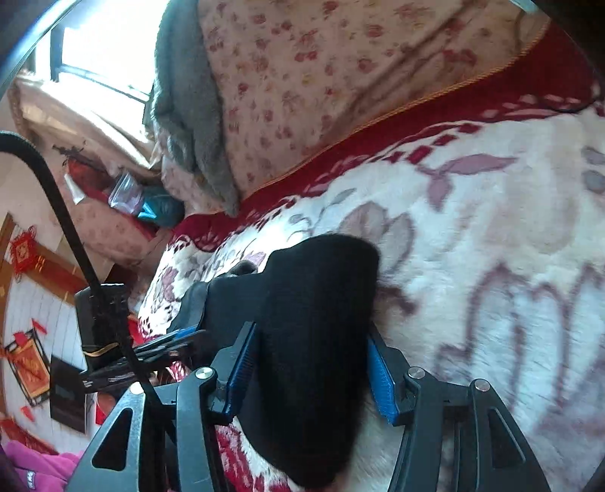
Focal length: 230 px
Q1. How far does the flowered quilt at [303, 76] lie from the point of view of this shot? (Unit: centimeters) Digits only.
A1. 28.9

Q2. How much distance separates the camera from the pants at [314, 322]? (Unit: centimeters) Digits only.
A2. 10.7

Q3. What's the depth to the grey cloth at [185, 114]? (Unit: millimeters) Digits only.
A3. 462

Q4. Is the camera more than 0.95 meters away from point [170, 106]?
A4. no

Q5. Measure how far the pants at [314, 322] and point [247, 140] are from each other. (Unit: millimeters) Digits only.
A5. 479

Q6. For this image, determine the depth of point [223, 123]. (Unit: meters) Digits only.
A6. 0.469

